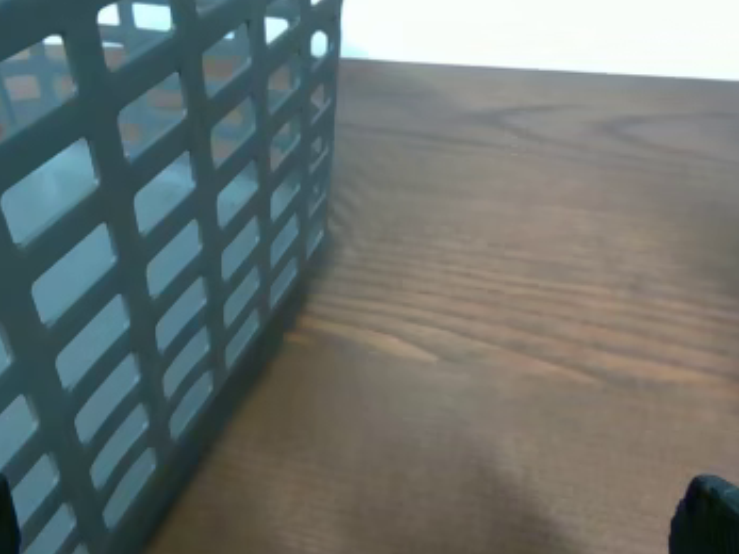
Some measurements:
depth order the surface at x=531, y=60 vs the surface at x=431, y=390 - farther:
the surface at x=531, y=60
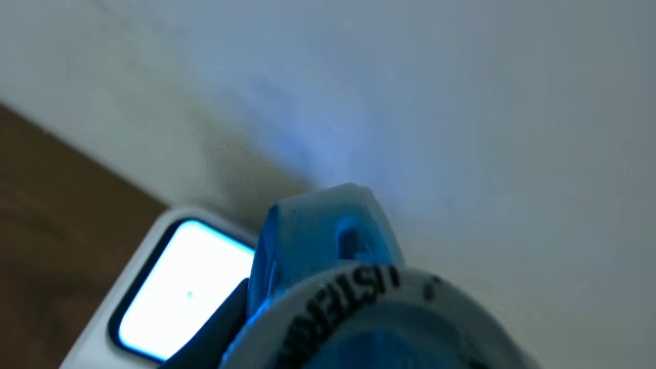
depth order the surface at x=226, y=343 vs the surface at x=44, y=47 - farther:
the surface at x=44, y=47
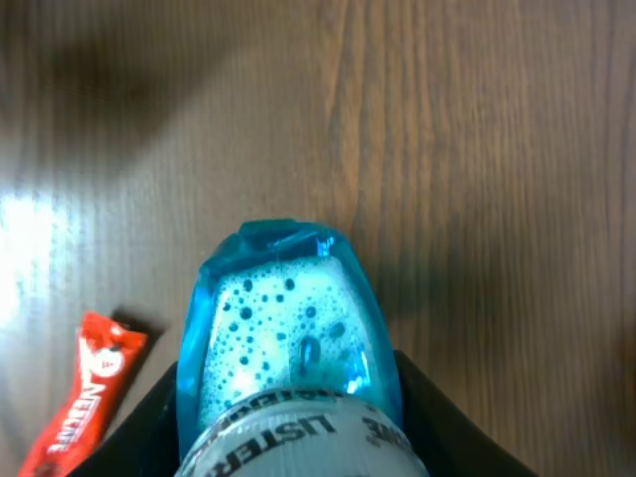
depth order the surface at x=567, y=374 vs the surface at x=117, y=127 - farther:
the surface at x=567, y=374
